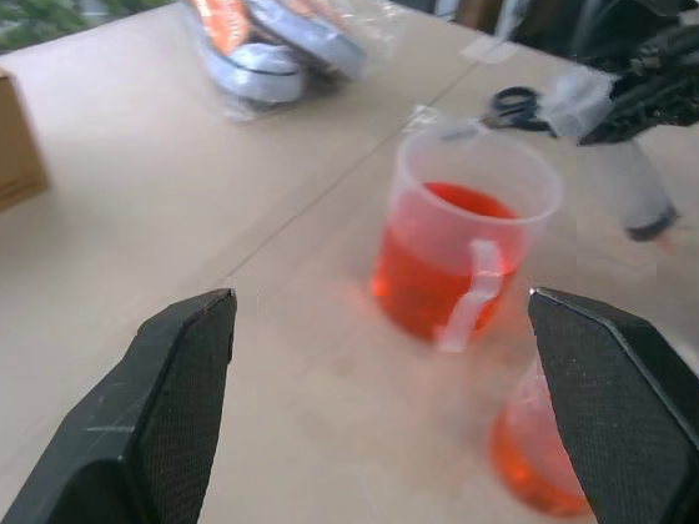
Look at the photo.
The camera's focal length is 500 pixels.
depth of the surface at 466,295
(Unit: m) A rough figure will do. 0.28
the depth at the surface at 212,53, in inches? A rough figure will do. 19
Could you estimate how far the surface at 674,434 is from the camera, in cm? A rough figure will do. 6
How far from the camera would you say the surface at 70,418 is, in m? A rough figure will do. 0.06
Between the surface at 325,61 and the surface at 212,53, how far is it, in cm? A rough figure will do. 11
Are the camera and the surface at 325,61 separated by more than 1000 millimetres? nope
